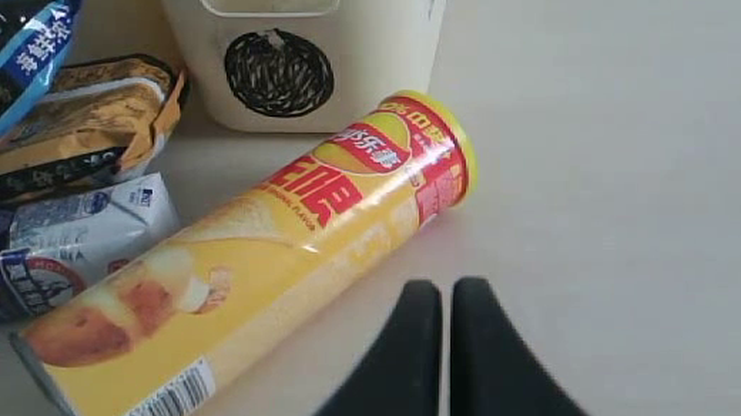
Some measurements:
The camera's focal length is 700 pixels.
Could you work out the distance between the orange-brown bag at (84, 120) and the yellow-orange tube at (271, 257)?
a) 0.145m
b) 0.068m
a
Does the yellow-orange tube measure less than 0.03m from side to side?
a) No
b) Yes
a
Is the yellow-orange tube nearer to the camera than the orange-brown bag, or the other way round?
a) the yellow-orange tube
b) the orange-brown bag
a
Actual length of the yellow-orange tube, please.
a) 0.207m
b) 0.455m
c) 0.094m
a
